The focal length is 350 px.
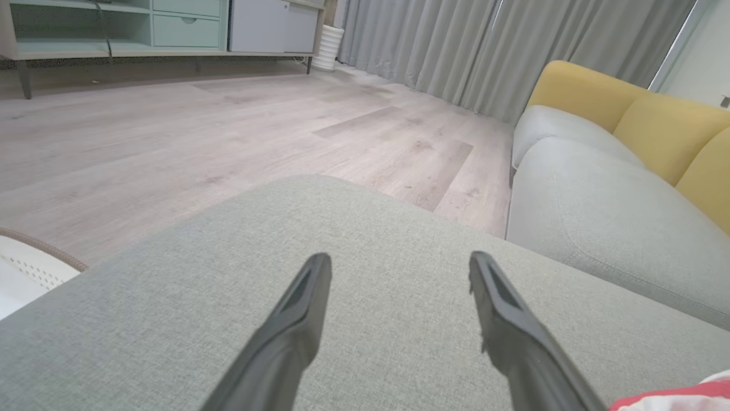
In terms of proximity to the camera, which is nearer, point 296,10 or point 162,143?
point 162,143

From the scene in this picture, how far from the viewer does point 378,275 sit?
0.326 m

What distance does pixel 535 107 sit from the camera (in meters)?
2.421

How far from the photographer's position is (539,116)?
2.004 m

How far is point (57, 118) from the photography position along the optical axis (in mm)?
1296

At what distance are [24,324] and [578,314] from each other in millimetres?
460

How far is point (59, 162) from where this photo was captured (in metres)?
1.057

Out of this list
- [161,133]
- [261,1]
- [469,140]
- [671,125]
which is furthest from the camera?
[469,140]

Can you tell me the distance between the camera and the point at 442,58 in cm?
357.0

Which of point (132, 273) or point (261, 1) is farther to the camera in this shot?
point (261, 1)

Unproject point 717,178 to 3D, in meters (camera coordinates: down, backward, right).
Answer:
(-0.105, -1.096, 1.249)

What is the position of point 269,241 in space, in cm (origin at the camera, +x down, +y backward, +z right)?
(3.6, -34.9, -9.2)

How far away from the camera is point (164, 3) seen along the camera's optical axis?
67.18 inches

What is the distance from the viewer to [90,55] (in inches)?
58.49

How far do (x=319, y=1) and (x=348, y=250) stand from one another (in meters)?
3.421

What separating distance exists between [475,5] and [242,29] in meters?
2.266

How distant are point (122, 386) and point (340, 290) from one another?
0.157m

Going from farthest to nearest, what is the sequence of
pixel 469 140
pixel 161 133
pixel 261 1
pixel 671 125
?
pixel 469 140, pixel 261 1, pixel 671 125, pixel 161 133

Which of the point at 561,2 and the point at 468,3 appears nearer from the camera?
the point at 561,2

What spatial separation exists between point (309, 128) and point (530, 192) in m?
1.173

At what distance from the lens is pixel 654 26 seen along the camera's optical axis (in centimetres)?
279.8

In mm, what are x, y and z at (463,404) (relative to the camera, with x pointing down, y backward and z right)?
(136, -222, 67)

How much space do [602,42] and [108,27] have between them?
140.89 inches
